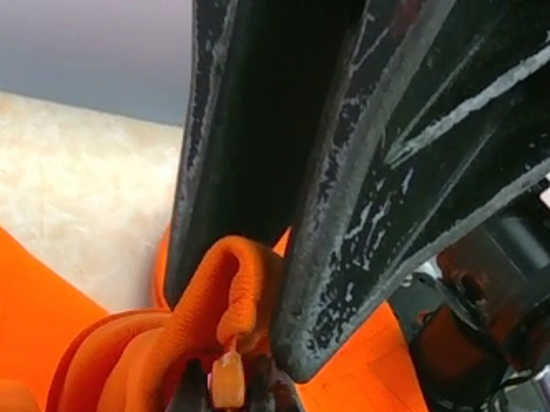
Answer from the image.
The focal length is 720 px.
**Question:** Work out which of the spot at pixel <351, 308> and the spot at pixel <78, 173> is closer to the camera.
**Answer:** the spot at pixel <351, 308>

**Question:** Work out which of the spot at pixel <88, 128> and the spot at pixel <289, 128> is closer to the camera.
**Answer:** the spot at pixel <289, 128>

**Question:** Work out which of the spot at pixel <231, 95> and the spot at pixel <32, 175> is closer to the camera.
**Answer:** the spot at pixel <231, 95>

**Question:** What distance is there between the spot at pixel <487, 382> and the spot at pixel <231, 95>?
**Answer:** about 0.370 m

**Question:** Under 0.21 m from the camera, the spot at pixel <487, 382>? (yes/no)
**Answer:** no

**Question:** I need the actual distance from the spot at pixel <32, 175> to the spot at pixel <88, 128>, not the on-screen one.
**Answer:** about 0.078 m

